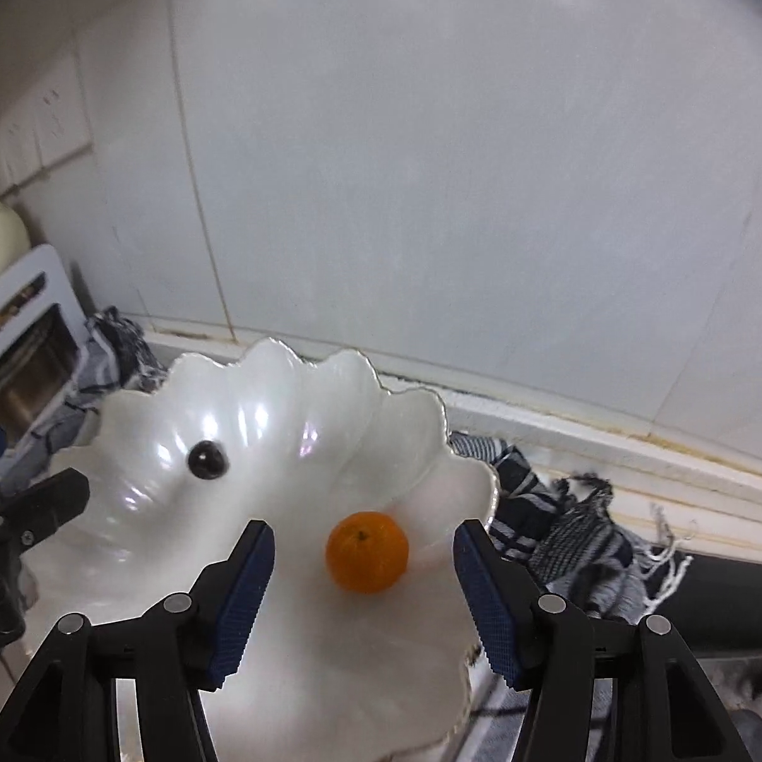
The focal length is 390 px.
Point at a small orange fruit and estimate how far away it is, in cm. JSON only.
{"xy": [368, 552], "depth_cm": 19.7}
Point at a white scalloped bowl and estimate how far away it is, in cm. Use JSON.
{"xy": [257, 658], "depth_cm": 18.8}
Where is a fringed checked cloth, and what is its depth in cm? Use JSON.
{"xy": [579, 525], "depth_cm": 20.6}
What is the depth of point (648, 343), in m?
0.19
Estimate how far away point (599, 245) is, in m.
0.16
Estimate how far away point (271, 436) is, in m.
0.28
